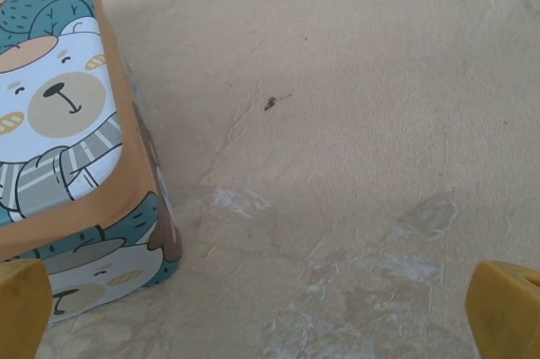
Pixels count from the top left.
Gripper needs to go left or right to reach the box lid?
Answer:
Going by the photo, left.
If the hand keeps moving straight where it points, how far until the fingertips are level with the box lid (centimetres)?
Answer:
Around 2.9 cm forward.
